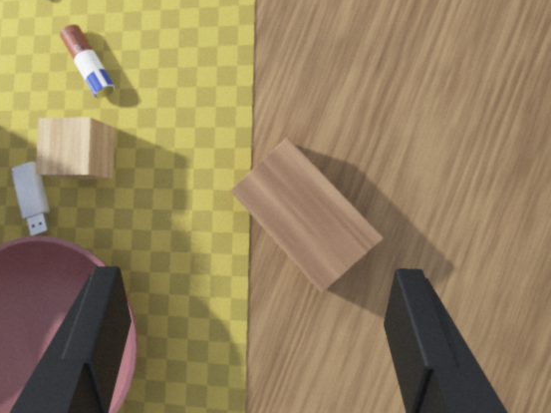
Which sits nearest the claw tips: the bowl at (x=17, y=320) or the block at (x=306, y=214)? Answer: Of the bowl at (x=17, y=320) and the block at (x=306, y=214), the one the claw is nearest to is the block.
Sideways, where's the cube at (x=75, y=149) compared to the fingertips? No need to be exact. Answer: Relative to the jaws, the side-to-side position of the cube at (x=75, y=149) is 4 inches to the left.
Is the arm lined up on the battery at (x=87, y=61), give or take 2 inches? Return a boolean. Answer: False
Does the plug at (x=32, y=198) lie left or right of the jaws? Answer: The side of the gripper that the plug at (x=32, y=198) is on is the left.
